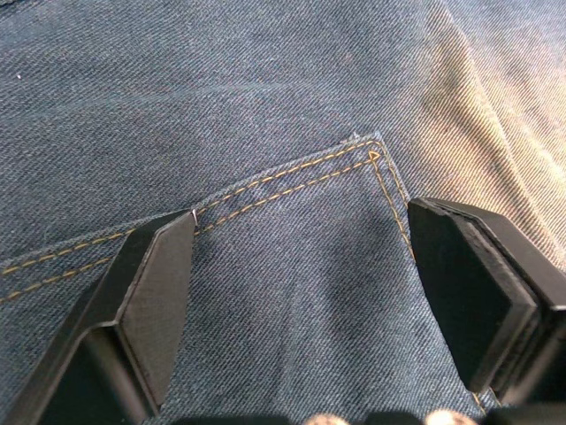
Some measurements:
The range from the camera to the spot at pixel x=167, y=381 is 7.3 cm.
The straight-line distance between the spot at pixel x=235, y=278 and the spot at pixel x=71, y=106 is 7.1 cm.
Judging by eye, the spot at pixel x=235, y=278 is 10.0 cm from the camera.
Looking at the spot at pixel x=468, y=388 and the spot at pixel x=275, y=91, what sits nearer the lens is the spot at pixel x=468, y=388.
The depth of the spot at pixel x=71, y=106 is 10.3 cm.
